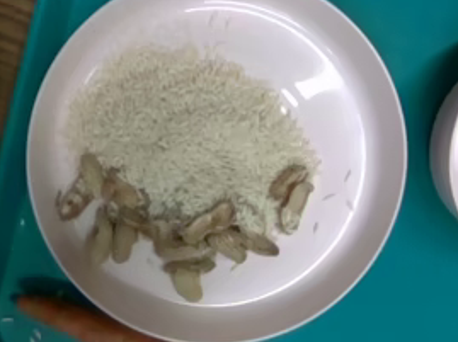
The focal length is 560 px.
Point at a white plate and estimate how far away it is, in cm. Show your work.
Position in the image: (235, 12)
Opposite edges: (28, 156), (404, 156)
Apparent span = 404 - 28 = 376 px
Real span ≈ 18.6 cm
Distance from the camera = focal length · real span / apparent span = 560 · 18.6 / 376 = 27.7 cm
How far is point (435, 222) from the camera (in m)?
0.299
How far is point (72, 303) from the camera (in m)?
0.298
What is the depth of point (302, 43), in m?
0.274
